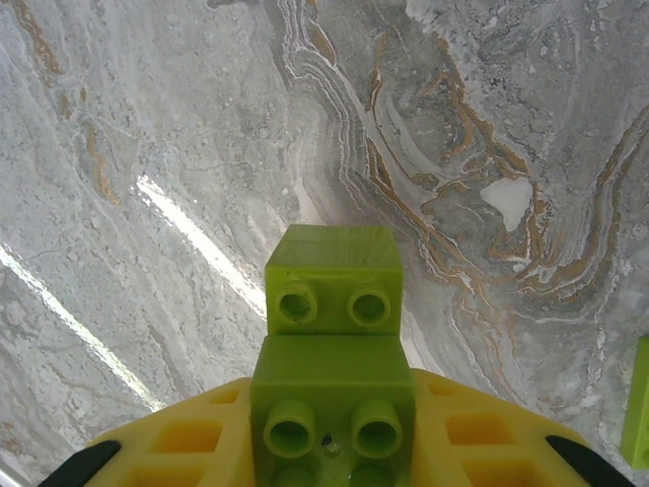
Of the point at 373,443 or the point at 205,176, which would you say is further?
the point at 205,176

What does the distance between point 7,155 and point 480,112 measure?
0.194 meters

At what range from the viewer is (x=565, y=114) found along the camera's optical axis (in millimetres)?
145

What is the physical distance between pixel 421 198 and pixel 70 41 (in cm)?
14.9

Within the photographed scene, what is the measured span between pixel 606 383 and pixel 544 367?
29 millimetres

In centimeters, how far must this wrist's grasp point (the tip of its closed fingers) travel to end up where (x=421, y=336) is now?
9.3

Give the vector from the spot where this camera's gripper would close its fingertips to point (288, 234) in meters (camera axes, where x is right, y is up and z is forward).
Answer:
(-0.012, 0.038, 0.026)

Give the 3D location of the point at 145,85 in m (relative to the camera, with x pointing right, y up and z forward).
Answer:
(-0.070, 0.062, 0.153)

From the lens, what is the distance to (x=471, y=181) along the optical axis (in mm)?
155

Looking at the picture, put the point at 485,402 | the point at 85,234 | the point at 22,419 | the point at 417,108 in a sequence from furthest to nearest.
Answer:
the point at 22,419, the point at 85,234, the point at 417,108, the point at 485,402

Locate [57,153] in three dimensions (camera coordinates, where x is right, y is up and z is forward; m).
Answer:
(-0.112, 0.038, 0.164)

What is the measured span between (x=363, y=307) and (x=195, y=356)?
0.128 m

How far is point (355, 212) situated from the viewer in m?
0.162

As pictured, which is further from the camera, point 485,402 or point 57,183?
point 57,183

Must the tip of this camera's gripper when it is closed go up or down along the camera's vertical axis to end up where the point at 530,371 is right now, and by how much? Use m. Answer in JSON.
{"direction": "down", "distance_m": 0.023}

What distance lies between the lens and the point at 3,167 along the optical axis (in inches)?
6.60

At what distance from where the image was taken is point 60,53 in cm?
15.2

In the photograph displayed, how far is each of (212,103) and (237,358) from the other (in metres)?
0.114

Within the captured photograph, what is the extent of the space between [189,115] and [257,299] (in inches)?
3.24

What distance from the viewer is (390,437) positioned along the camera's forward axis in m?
0.075

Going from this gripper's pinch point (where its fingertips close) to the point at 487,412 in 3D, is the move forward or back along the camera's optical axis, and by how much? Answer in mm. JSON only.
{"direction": "back", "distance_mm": 23}

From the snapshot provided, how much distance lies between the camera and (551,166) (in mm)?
151

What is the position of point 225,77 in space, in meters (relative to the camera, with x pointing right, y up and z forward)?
(-0.038, 0.063, 0.150)

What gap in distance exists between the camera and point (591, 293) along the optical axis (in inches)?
6.50

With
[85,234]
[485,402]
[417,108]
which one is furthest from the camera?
[85,234]

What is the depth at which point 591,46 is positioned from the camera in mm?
138
